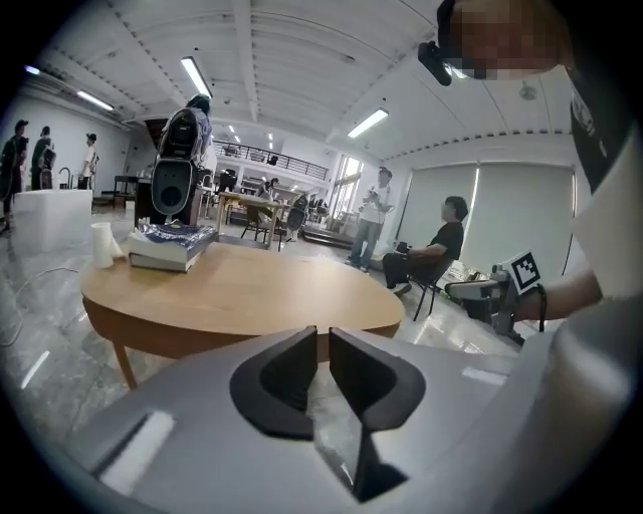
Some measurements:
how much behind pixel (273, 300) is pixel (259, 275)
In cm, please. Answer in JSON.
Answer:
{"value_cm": 9.3}
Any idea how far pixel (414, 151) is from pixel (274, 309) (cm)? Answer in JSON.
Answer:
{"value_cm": 457.6}
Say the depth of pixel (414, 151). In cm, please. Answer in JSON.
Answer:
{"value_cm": 302.8}
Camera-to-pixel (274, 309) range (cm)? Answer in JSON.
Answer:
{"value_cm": 30.9}
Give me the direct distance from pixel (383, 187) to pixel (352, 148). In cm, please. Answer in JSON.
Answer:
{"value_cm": 258.3}
